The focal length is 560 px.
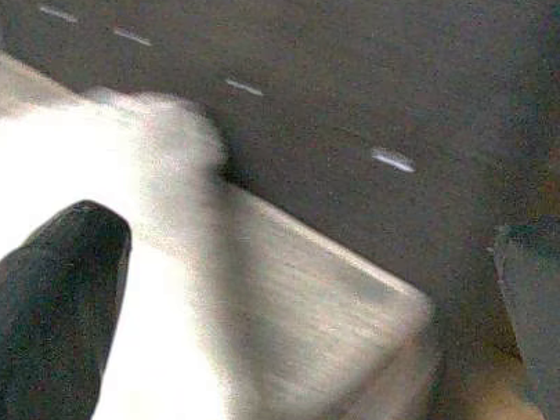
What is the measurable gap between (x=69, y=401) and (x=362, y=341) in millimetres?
597

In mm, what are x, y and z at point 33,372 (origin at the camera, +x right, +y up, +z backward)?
(-28, -18, -63)

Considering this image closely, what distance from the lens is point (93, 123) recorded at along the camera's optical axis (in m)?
0.676

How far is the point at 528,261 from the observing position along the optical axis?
9.2 centimetres

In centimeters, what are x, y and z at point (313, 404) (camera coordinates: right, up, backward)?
(3.3, -19.2, -56.0)

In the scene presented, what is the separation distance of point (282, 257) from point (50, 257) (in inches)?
27.11

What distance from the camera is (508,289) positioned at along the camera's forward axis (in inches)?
4.02

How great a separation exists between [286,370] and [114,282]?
0.528 metres

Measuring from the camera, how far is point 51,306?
6.7 centimetres

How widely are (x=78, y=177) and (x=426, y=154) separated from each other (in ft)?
1.245

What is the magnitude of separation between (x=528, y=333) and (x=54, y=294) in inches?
2.96

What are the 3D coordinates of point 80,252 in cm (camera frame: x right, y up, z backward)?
(-2.8, -0.6, -7.8)

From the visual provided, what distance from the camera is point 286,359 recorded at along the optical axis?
23.83 inches

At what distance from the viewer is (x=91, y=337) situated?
8.1 centimetres

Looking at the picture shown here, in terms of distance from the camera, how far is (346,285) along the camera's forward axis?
2.381 ft

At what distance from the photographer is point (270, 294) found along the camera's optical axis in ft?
2.269

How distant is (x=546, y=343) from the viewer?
8.9 centimetres
